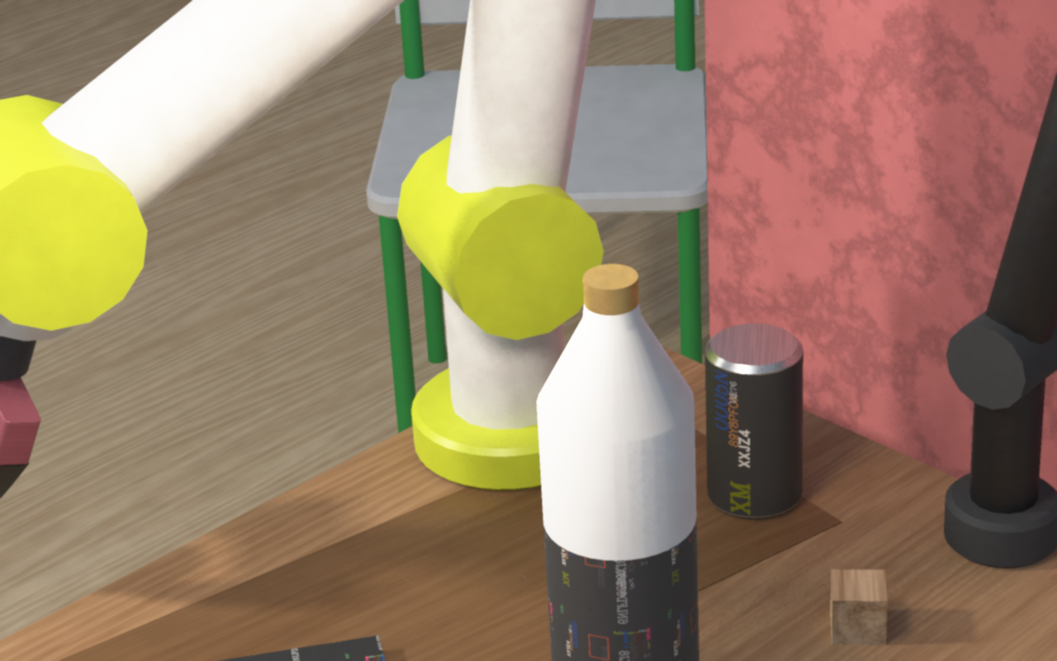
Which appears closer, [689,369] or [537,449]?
[537,449]

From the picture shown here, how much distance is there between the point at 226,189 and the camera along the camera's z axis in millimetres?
4113

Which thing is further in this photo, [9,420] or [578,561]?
[9,420]

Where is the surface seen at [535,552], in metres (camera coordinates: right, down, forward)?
(0.005, 0.150, 1.606)

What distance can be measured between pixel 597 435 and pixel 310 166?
294.3 centimetres

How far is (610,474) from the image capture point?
51.02 inches

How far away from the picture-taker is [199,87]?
56.90 inches

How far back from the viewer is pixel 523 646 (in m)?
1.514

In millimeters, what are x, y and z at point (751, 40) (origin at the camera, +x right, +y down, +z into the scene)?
(173, -225, 1834)

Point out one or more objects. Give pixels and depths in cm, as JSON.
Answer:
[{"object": "block", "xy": [858, 606], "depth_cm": 148.5}, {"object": "can", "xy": [754, 420], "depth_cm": 158.4}]

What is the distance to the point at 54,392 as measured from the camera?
11.558ft

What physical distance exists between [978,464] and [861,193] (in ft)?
1.058

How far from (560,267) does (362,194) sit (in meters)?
2.481

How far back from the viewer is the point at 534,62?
5.109 ft

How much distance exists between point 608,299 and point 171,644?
43.7 centimetres

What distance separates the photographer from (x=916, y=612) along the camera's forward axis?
152.6 cm

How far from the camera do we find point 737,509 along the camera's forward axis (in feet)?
5.321

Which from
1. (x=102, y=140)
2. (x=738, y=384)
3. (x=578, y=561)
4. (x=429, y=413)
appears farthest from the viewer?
(x=429, y=413)
